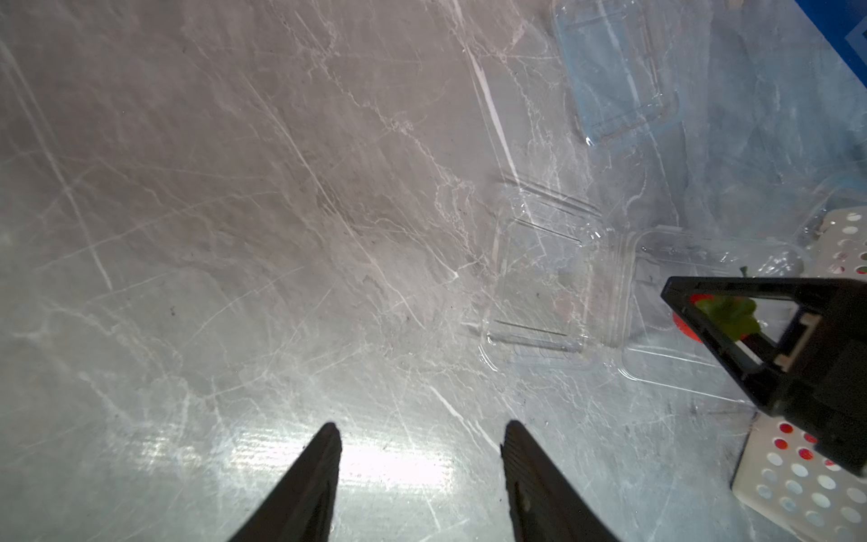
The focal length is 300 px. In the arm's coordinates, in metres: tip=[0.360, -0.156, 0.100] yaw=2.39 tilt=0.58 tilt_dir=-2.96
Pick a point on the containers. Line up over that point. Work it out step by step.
Containers: pixel (540, 291)
Where the gripper would land: (372, 357)
Gap right in the picture ≈ 0.119 m
Gap up in the picture ≈ 0.033 m
Picture right, in the arm's axes = (cos(yaw), sin(yaw)) = (cos(2.39), sin(2.39)) = (-0.731, 0.683)
Picture up, in the arm's axes = (-sin(yaw), cos(yaw)) = (-0.683, -0.731)
Move = gap right * picture right + gap up * picture up = 0.119 * (-0.731, 0.683) + 0.033 * (-0.683, -0.731) = (-0.110, 0.057) m
Goal = tip + move = (0.360, -0.156) + (-0.110, 0.057) = (0.250, -0.099) m
Distance to move = sqrt((-0.110)^2 + 0.057^2) = 0.124 m
Lined up to begin with (within 0.02 m)? 0.124 >= 0.02, so no
